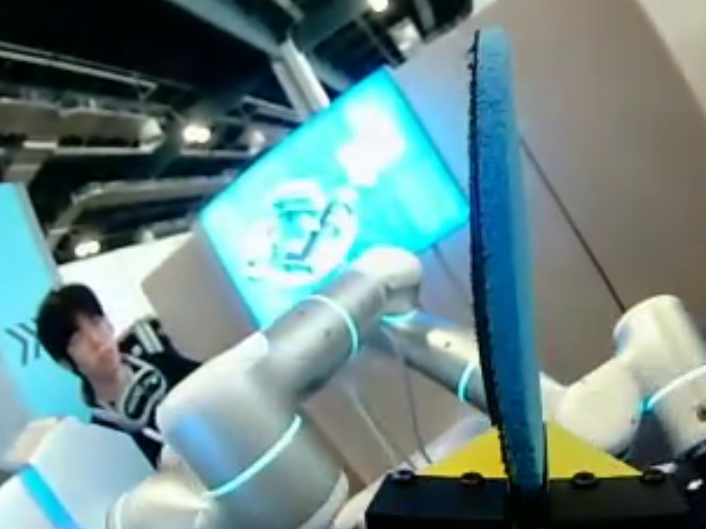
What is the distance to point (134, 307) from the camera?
10.630ft

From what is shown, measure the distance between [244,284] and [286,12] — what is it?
18.383ft

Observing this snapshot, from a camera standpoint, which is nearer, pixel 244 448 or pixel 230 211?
pixel 244 448

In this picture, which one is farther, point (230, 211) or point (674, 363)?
point (230, 211)

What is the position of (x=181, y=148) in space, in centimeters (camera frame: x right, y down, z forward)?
(-263.6, -159.6, 686.5)

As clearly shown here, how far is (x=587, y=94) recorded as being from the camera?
5.303 feet

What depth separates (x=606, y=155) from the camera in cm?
167.0

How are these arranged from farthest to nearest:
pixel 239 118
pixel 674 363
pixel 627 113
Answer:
pixel 239 118
pixel 627 113
pixel 674 363

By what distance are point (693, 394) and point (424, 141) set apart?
139.4 centimetres

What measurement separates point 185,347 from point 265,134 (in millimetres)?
5351

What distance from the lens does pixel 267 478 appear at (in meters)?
0.40

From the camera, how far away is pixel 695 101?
133.9 cm

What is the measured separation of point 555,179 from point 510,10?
0.72 m

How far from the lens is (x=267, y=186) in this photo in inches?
76.48

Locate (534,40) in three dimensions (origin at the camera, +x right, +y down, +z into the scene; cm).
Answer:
(64.8, -86.8, 166.3)

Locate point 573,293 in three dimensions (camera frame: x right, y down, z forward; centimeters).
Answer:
(94.0, 13.2, 195.8)

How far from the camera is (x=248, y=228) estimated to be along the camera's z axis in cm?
201.9

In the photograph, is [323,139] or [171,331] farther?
[171,331]

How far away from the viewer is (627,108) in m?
1.53

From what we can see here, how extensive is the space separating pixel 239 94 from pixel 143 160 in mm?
1738

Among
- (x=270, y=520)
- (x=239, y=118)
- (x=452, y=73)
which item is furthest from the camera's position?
(x=239, y=118)

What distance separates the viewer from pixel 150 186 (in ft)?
22.21

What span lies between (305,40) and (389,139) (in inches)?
225.32
